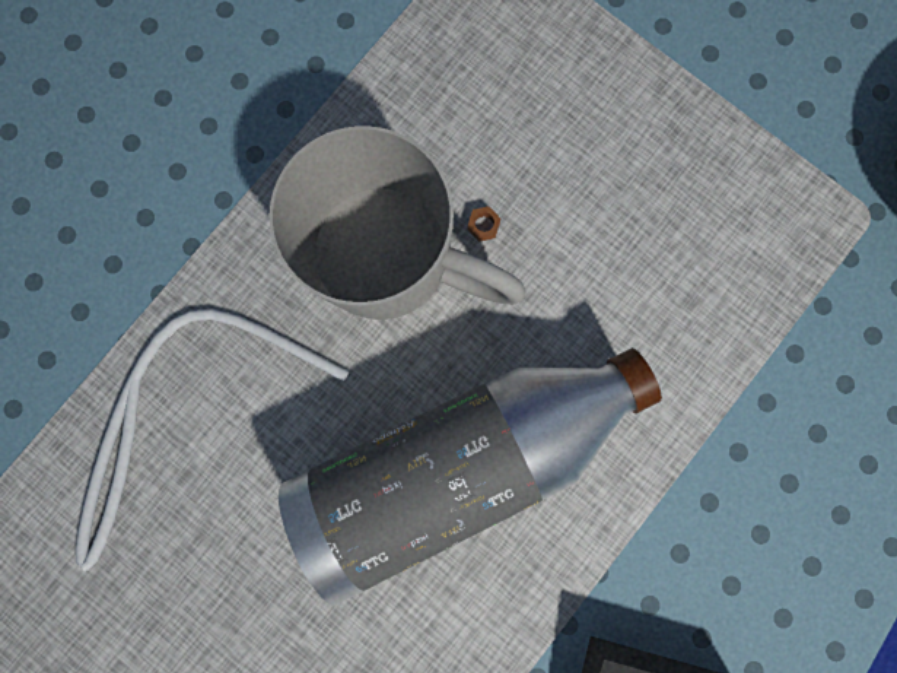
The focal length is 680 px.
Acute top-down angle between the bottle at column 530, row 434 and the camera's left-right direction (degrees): 26 degrees
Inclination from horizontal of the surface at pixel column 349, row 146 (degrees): 87 degrees
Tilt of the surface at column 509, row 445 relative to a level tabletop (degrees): 1 degree
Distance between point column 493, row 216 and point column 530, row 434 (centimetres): 12.9cm
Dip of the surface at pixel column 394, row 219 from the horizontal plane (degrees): 0 degrees
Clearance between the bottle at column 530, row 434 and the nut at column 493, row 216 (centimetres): 7.6cm
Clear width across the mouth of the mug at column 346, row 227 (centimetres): 7.9cm
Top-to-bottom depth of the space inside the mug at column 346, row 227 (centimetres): 6.7cm
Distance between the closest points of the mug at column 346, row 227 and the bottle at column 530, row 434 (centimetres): 3.0cm
